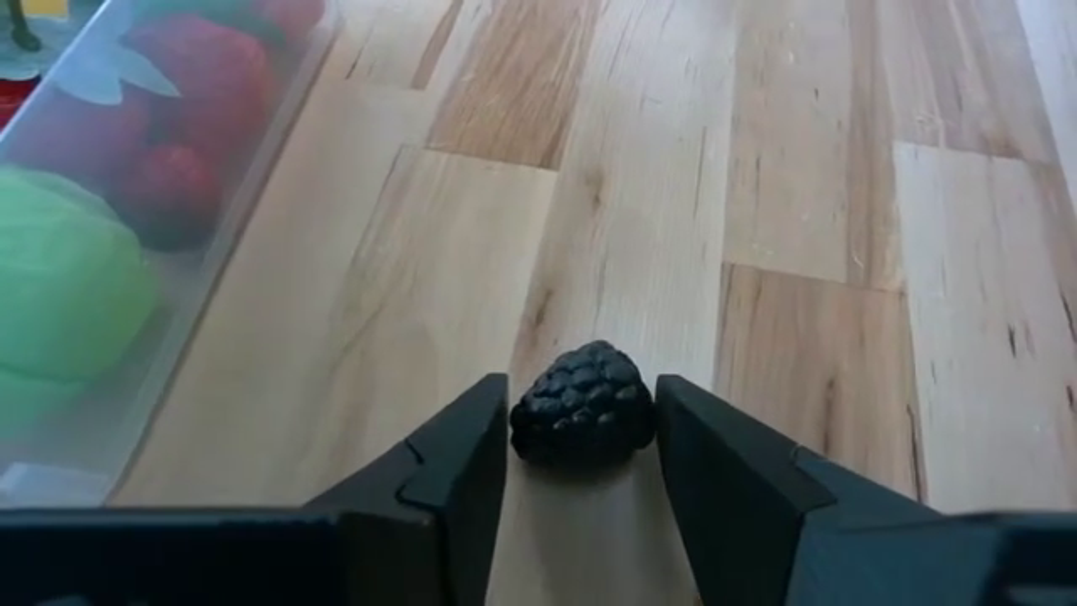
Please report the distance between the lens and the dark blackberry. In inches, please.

About 3.9in.

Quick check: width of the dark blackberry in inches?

About 1.1in.

